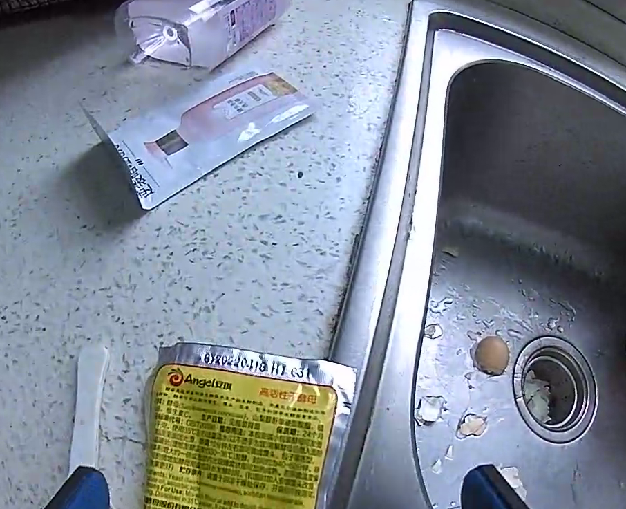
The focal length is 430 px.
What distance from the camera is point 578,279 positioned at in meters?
0.40

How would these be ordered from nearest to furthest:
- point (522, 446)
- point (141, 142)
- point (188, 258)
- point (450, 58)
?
1. point (188, 258)
2. point (141, 142)
3. point (450, 58)
4. point (522, 446)

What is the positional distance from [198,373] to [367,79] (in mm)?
184

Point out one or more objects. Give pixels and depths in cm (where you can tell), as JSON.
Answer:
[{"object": "white plastic scoop", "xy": [90, 422], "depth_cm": 12.5}, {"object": "flattened carton sleeve", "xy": [208, 139], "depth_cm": 19.3}, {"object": "sink", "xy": [595, 263], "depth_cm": 40.4}, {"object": "clear bottle", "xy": [208, 14]}, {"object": "yellow foil packet", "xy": [229, 498], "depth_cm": 10.8}]

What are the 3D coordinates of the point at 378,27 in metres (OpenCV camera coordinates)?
(0.047, -0.162, 0.266)

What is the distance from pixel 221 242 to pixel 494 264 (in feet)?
1.04

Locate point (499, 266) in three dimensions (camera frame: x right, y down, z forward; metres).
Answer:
(0.187, 0.005, 0.398)

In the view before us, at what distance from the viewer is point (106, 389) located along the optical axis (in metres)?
0.13

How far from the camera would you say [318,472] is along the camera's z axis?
0.364ft

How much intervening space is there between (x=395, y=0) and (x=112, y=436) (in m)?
0.35

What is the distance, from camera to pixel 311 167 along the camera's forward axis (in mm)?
189

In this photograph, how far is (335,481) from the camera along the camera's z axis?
0.12m

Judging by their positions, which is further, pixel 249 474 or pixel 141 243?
pixel 141 243

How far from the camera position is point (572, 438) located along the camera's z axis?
1.049 feet

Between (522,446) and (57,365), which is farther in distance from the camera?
(522,446)

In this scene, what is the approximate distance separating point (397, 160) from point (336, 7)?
0.17 m

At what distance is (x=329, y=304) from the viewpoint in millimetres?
154

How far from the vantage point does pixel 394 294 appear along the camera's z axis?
0.16 meters
